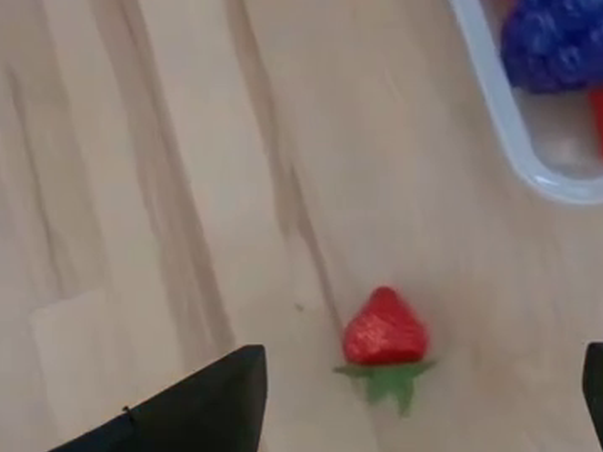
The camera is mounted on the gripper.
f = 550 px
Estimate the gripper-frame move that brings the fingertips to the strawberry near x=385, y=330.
Left by 6 mm / down by 32 mm / forward by 80 mm
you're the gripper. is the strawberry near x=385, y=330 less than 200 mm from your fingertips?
Yes
